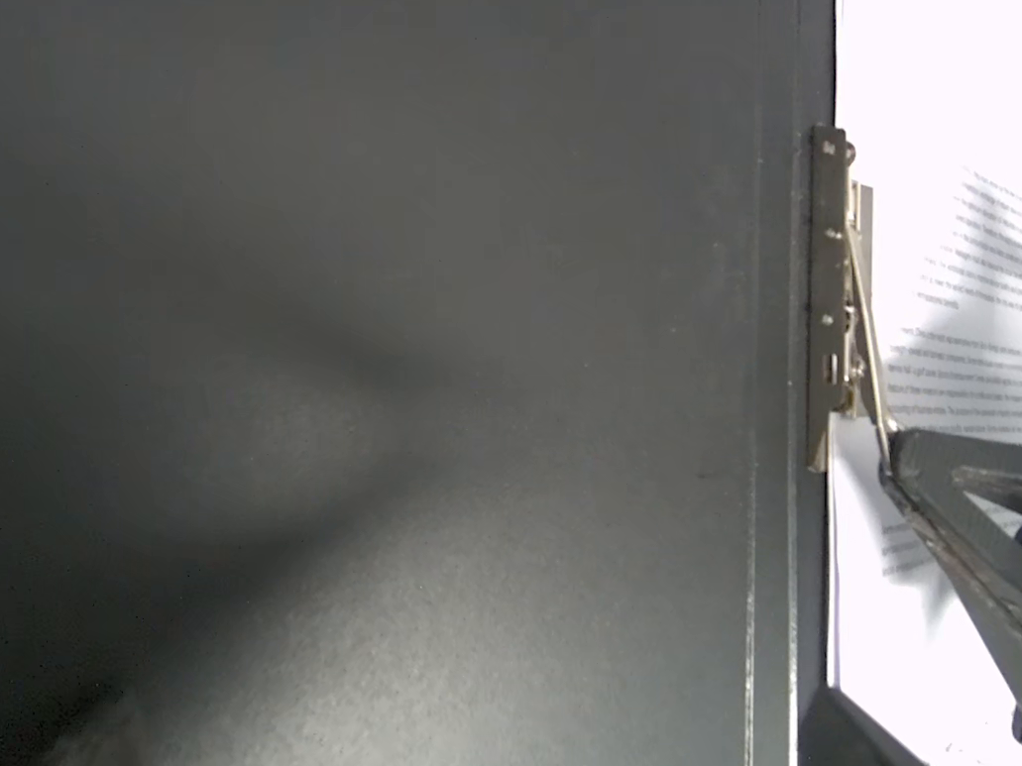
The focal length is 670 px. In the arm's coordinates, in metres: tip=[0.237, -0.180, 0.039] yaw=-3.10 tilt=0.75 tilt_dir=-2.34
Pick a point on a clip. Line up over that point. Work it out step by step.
Clip: pixel (836, 288)
Where the gripper would land: (374, 662)
Offset right in the picture ≈ 0.154 m
Offset up in the picture ≈ 0.069 m
Picture right, in the arm's axes = (cos(yaw), sin(yaw)) = (cos(-3.10), sin(-3.10)) = (-0.999, -0.042)
Picture up, in the arm's axes = (-sin(yaw), cos(yaw)) = (0.042, -0.999)
Move = offset right * picture right + offset up * picture up = 0.154 * (-0.999, -0.042) + 0.069 * (0.042, -0.999) = (-0.151, -0.075) m
Goal = tip + move = (0.237, -0.180) + (-0.151, -0.075) = (0.086, -0.255) m
Distance to move = sqrt((-0.151)^2 + (-0.075)^2) = 0.169 m
Lined up already (within 0.02 m)? 0.169 >= 0.02, so no
